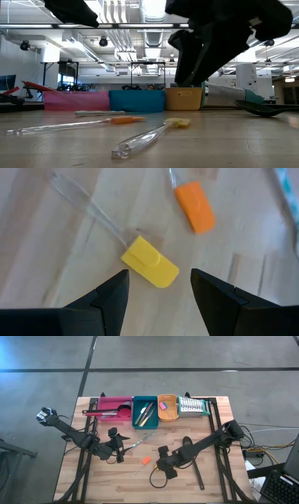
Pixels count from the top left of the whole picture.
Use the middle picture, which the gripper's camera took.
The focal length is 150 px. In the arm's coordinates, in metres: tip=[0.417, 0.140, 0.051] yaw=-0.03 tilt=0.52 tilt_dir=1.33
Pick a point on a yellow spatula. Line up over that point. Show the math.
Yellow spatula: pixel (150, 268)
Spot straight below the gripper: (153, 275)
Gap right in the image ≈ -0.003 m
Gap up in the image ≈ 0.007 m
Image right, in the arm's axes = (cos(yaw), sin(yaw)) = (cos(-0.03), sin(-0.03)) = (1.000, -0.030)
Image up, in the arm's axes = (-sin(yaw), cos(yaw)) = (0.030, 1.000)
Move = gap right × image right + gap up × image up = -0.003 × (1.000, -0.030) + 0.007 × (0.030, 1.000) = (-0.003, 0.007) m
Target = tip + move = (0.417, 0.140) + (-0.003, 0.007) = (0.414, 0.147) m
Length of the move = √((-0.003)² + 0.007²) = 0.008 m
Lined up already (within 0.02 m)? 0.008 < 0.02, so yes
